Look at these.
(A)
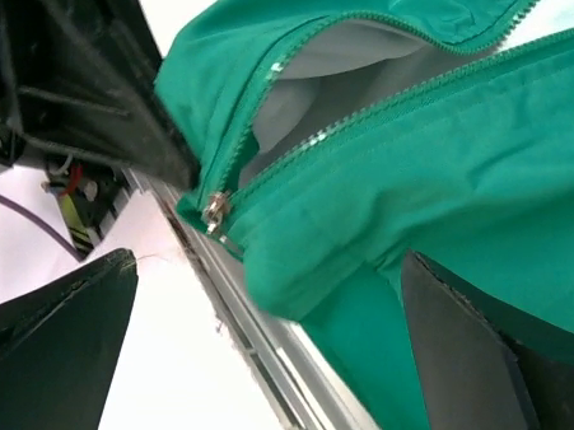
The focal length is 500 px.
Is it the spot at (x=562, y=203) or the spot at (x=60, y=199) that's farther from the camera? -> The spot at (x=60, y=199).
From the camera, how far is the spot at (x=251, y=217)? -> 19.7 cm.
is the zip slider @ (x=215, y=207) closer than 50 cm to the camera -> Yes.
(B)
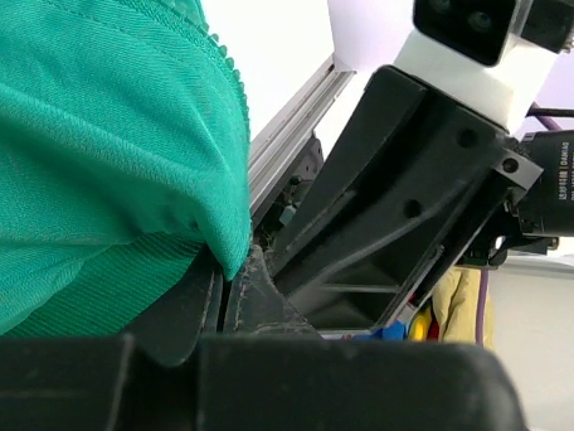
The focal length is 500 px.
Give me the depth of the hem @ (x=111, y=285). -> 12.3 cm.
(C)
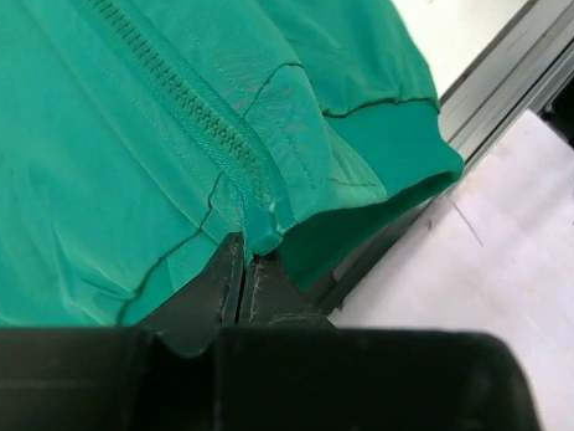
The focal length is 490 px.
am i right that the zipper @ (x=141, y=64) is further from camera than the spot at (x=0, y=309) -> No.
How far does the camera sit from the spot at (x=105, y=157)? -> 24.4 cm.
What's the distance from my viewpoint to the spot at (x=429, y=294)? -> 32.7 cm.
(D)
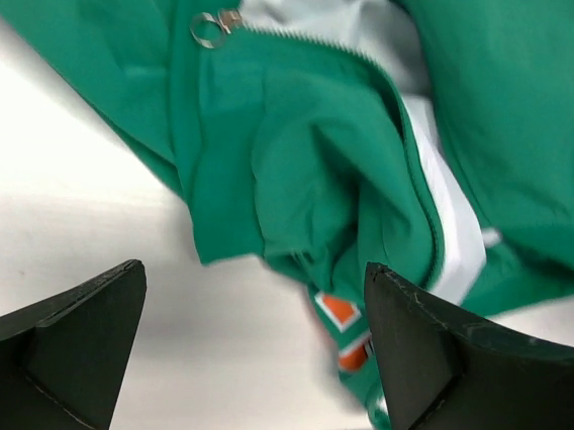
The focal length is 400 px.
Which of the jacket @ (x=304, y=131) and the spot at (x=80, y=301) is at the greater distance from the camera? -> The jacket @ (x=304, y=131).
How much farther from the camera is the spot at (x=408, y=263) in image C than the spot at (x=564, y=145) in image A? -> 11.8 cm.
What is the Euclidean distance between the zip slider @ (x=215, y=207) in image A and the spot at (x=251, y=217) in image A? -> 1.5 cm.
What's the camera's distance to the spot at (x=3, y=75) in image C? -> 26.2 cm.
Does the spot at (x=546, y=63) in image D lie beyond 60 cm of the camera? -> No.
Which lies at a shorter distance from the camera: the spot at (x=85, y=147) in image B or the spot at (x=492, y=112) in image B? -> The spot at (x=85, y=147) in image B.
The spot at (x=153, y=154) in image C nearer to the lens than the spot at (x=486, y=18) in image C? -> Yes.
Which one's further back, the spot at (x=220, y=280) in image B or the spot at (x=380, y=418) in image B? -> The spot at (x=220, y=280) in image B.
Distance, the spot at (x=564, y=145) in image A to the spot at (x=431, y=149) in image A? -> 6.1 cm.
